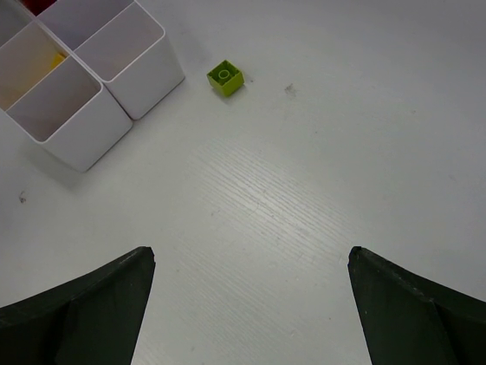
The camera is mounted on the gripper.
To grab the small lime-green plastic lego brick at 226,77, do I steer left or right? To line up with the small lime-green plastic lego brick at 226,77, the gripper must shift left.
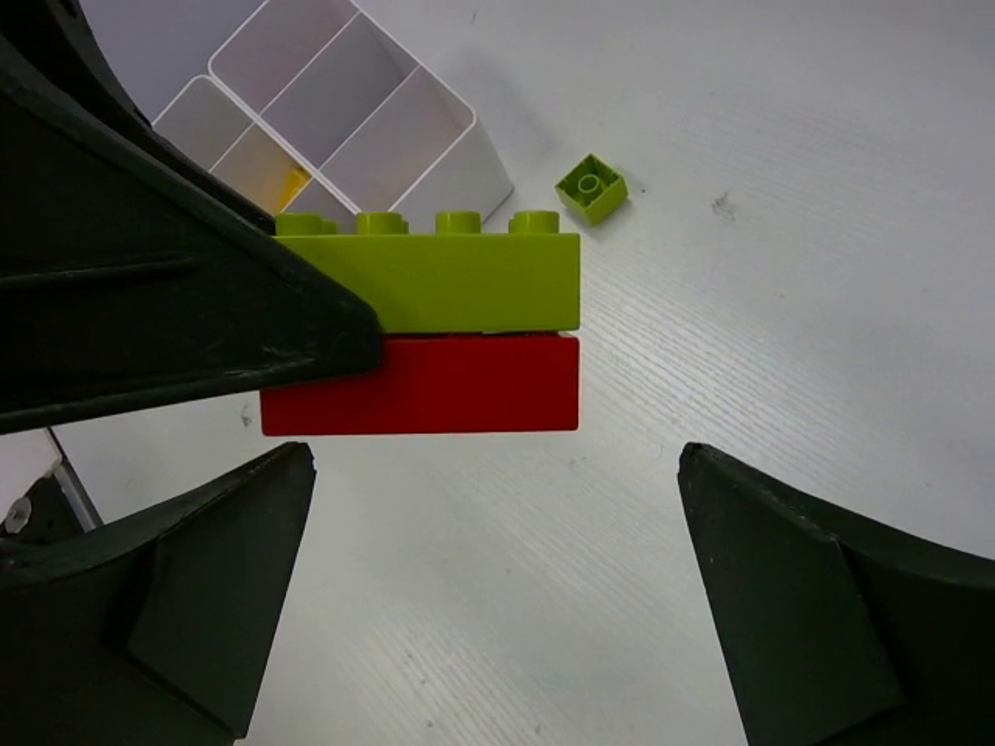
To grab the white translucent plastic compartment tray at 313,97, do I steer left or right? To line up with the white translucent plastic compartment tray at 313,97, the gripper must shift left.
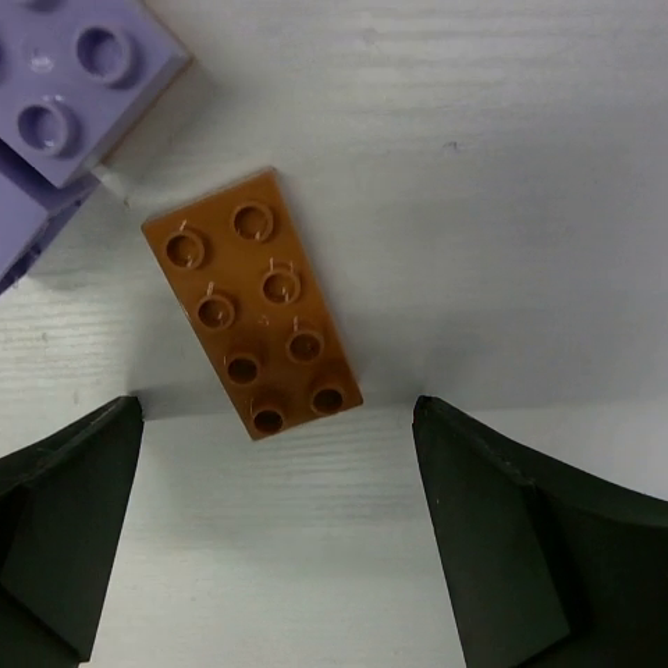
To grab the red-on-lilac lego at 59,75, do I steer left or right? To line up with the red-on-lilac lego at 59,75, the gripper must shift left.
